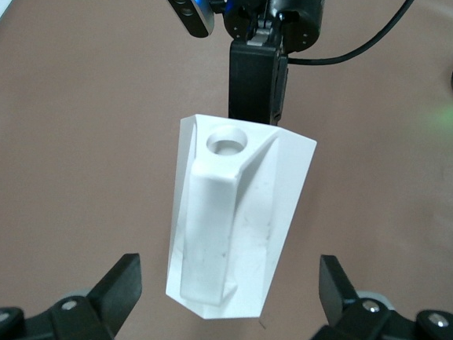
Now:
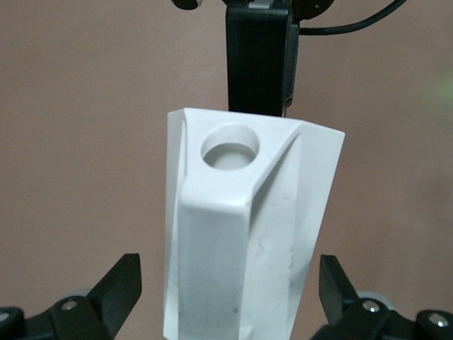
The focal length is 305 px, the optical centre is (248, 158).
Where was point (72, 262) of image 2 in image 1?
[75, 261]
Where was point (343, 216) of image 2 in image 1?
[332, 232]
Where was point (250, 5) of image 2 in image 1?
[248, 43]
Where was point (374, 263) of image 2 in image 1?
[359, 278]
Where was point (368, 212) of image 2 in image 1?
[356, 229]
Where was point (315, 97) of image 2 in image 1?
[310, 120]
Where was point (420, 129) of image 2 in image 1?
[407, 154]
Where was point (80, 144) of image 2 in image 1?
[91, 151]
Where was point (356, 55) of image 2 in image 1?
[350, 83]
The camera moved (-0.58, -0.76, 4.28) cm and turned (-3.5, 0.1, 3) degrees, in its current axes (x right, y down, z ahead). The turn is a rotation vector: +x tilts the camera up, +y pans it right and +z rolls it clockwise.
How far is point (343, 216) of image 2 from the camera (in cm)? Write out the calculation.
Match in image 1: (332, 232)
Lens distortion: small
Without the rotation = (332, 232) rotated by (3.5, -0.1, -3) degrees = (334, 208)
Disparity in x = 334 - 343 = -9 px, too small to triangulate
Estimated depth ≈ 56.3 cm
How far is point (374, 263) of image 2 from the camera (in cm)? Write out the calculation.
Match in image 1: (359, 278)
Lens distortion: small
Without the rotation = (359, 278) rotated by (3.5, -0.1, -3) degrees = (362, 251)
Disparity in x = 362 - 374 = -12 px
Pixels from centre = 362 - 248 = 114 px
Depth = (focal length × move right - pixels from centre × move ahead) / disparity = (305 × (-0.58) - 114 × 4.28) / (-12) = (-176.9 - 487.92) / (-12) = -664.82 / (-12) = 55.4 cm
